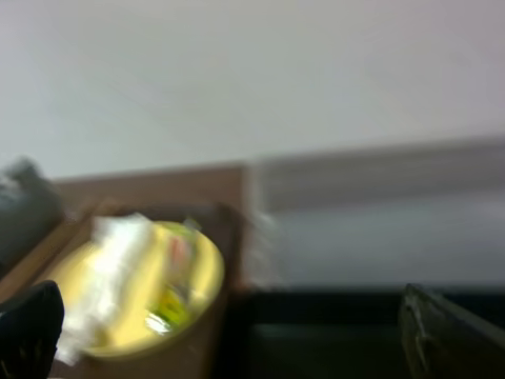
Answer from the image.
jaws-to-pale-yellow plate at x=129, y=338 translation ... Left by 8.9 cm, then down by 18.2 cm, then forward by 15.2 cm.
